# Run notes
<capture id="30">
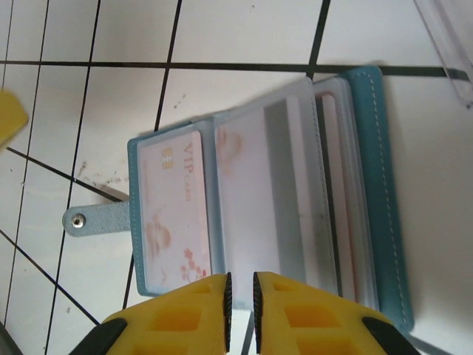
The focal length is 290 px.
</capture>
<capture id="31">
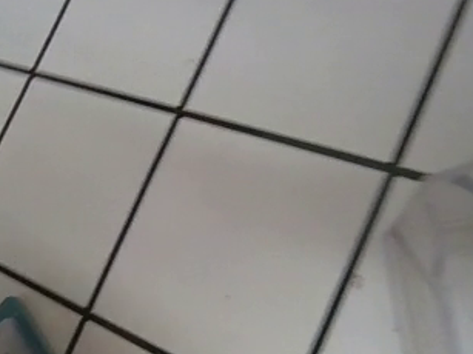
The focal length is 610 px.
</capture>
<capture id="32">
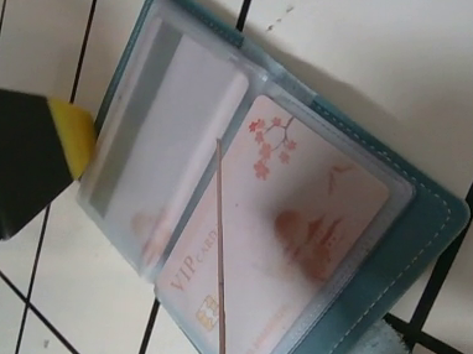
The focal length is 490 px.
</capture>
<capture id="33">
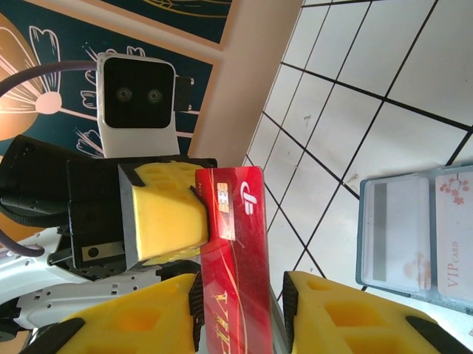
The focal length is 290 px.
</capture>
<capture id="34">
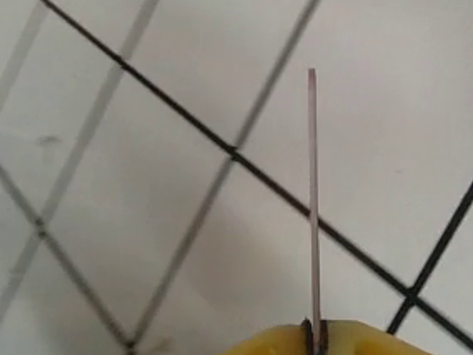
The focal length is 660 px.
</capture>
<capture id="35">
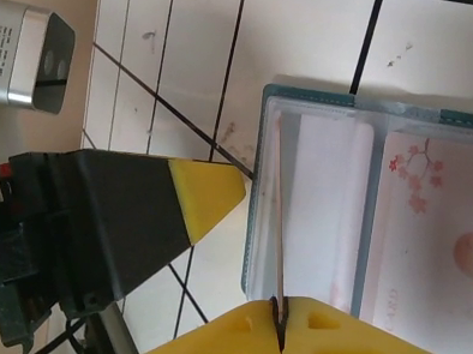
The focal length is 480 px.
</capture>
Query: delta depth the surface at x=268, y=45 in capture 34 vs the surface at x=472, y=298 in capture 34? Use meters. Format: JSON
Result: {"estimate_m": 0.075}
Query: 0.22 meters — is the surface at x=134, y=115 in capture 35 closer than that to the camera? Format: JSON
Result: {"estimate": false}
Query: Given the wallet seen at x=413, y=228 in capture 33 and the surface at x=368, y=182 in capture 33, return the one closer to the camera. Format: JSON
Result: {"estimate": "wallet seen at x=413, y=228 in capture 33"}
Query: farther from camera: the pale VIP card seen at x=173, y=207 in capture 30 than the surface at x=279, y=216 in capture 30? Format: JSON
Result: {"estimate": true}
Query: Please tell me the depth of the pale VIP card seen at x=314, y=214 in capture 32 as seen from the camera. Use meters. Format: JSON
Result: {"estimate_m": 0.151}
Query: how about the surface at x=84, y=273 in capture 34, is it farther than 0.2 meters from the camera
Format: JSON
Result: {"estimate": true}
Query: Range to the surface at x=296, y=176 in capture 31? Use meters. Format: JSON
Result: {"estimate_m": 0.247}
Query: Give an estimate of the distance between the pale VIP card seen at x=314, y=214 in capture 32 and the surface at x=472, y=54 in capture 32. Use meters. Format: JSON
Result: {"estimate_m": 0.061}
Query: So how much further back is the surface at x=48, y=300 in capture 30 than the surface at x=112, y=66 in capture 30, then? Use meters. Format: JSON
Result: {"estimate_m": 0.050}
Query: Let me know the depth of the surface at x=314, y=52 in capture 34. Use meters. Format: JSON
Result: {"estimate_m": 0.257}
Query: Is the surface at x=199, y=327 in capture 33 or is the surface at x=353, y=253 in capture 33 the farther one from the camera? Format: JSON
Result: {"estimate": "surface at x=353, y=253 in capture 33"}
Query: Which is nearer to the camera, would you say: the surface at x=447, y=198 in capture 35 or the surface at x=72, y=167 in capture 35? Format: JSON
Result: {"estimate": "surface at x=447, y=198 in capture 35"}
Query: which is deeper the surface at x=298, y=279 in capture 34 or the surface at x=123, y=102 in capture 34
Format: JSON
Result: {"estimate": "surface at x=123, y=102 in capture 34"}
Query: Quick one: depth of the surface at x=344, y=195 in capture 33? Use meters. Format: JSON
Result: {"estimate_m": 0.332}
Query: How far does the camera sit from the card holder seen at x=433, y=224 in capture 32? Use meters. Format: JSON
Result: {"estimate_m": 0.135}
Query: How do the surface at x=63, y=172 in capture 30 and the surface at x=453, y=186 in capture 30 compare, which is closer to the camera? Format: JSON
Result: {"estimate": "surface at x=453, y=186 in capture 30"}
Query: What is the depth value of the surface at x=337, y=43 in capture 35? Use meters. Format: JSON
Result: {"estimate_m": 0.187}
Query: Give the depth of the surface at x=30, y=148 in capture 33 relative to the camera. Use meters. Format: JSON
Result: {"estimate_m": 0.212}
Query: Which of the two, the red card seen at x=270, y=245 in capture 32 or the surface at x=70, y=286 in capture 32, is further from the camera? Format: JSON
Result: {"estimate": "surface at x=70, y=286 in capture 32"}
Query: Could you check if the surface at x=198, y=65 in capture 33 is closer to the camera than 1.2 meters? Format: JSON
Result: {"estimate": true}
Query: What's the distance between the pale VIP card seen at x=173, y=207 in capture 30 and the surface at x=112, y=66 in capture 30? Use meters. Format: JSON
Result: {"estimate_m": 0.135}
